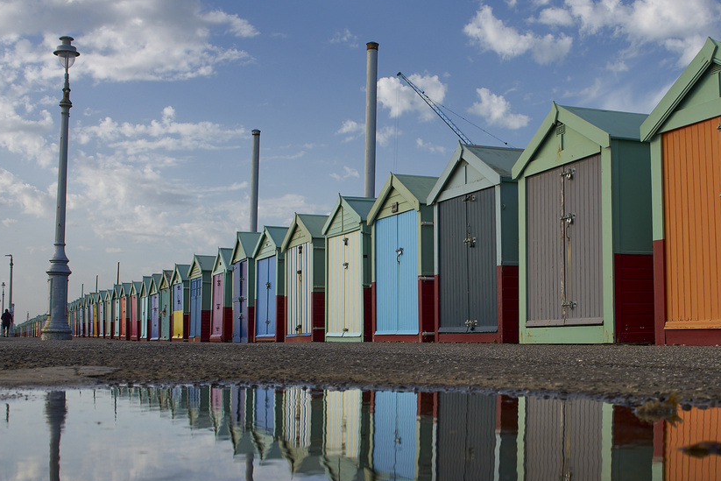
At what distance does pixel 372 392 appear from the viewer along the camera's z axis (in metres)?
4.51

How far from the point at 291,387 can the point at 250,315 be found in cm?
2669

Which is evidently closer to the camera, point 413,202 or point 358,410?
point 358,410

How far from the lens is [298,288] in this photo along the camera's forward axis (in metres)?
26.4

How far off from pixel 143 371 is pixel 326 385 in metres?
2.02

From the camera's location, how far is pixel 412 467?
2246mm

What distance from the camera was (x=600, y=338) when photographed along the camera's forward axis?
12036mm

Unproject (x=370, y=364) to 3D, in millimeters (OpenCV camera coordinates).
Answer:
(87, 1030, 6860)

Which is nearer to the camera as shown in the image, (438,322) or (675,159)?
(675,159)

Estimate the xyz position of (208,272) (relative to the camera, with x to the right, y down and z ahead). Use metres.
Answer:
(-6.71, 1.53, 39.05)

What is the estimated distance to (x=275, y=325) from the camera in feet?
92.1

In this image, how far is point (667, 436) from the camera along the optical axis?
2.53 metres

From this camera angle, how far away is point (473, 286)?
16201 mm

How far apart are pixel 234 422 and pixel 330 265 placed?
68.9ft

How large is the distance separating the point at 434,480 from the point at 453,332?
15072 millimetres

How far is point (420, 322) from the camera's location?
59.0 feet

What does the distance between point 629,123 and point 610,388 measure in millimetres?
9362

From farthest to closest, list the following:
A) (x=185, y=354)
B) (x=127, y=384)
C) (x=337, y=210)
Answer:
(x=337, y=210) > (x=185, y=354) > (x=127, y=384)

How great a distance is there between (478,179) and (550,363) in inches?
393

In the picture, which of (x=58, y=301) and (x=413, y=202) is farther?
(x=58, y=301)

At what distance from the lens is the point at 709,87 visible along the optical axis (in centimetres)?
1022

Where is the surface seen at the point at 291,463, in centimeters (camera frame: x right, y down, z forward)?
(-19, 62, 230)

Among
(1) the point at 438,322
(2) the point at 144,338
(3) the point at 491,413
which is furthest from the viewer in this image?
(2) the point at 144,338
